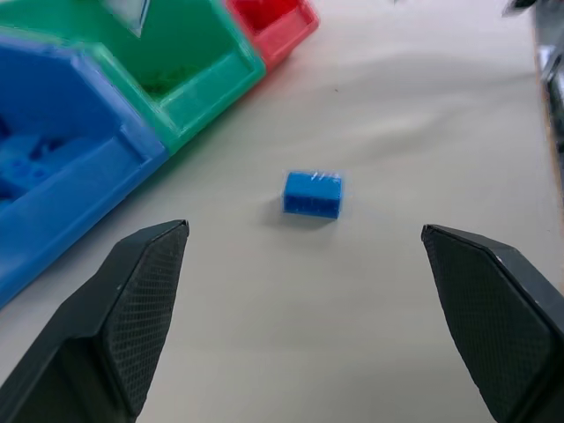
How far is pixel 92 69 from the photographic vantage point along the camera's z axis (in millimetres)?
182

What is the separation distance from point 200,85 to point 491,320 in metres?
0.210

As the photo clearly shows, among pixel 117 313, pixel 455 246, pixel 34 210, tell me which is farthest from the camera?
pixel 34 210

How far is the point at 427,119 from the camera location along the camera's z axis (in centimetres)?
26.7

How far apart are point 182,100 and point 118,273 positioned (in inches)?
6.69

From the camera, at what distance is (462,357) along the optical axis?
7.9cm

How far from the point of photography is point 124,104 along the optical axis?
0.187 m

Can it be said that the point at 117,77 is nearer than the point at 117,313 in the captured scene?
No

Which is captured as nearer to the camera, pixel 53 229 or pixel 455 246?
pixel 455 246

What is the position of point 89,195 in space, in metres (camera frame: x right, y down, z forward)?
(-0.092, -0.008, 0.165)

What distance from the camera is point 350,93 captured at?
0.986 feet

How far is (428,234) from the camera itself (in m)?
0.101

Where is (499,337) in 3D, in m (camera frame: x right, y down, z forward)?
(0.042, 0.025, 0.067)

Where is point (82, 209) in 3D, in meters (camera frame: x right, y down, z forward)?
(-0.094, -0.002, 0.162)

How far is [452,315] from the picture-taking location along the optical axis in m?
0.084

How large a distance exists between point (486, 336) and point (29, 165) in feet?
0.779

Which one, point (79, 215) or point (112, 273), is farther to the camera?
point (79, 215)

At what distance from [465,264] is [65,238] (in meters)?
0.160

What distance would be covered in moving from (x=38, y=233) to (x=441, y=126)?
26.1cm

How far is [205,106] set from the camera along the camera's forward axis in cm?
22.3

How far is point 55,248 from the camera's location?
15.3 centimetres

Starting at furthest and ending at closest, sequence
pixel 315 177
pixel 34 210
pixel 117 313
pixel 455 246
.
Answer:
pixel 315 177 → pixel 34 210 → pixel 455 246 → pixel 117 313

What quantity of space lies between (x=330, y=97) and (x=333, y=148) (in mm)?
77
